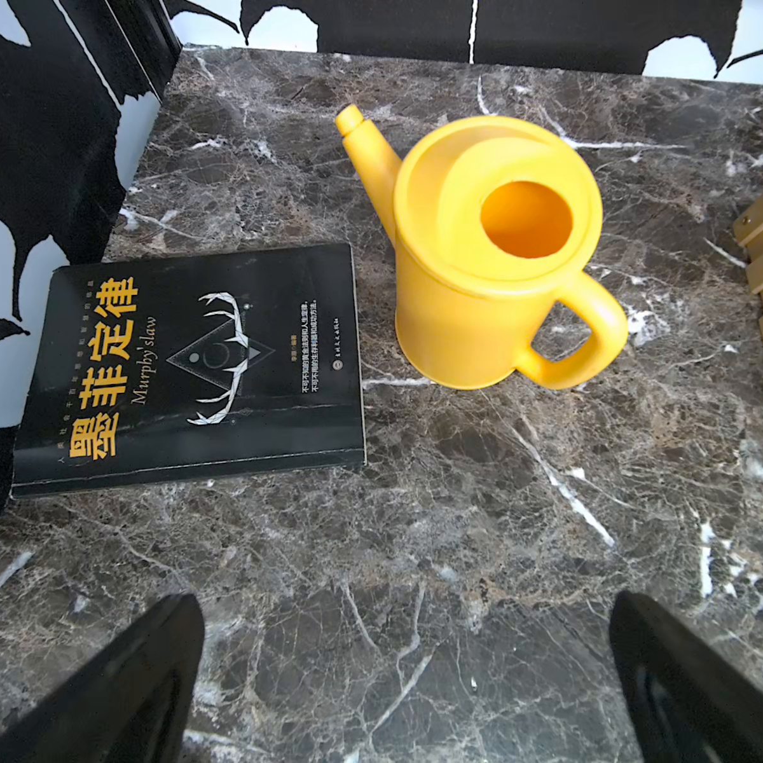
(1) If I'm facing the camera, should I look to my right or left of the black book @ (195, 377) to find the yellow watering can @ (488, 205)?
Solution: left
(2) Which would be the incorrect pick if the instruction was 'take the one on the left in this view', the black book @ (195, 377) or the yellow watering can @ (488, 205)?
Solution: the yellow watering can
(3) If you spun the picture half a turn, which of the black book @ (195, 377) or the yellow watering can @ (488, 205) would sit lower in the frame?
Solution: the yellow watering can
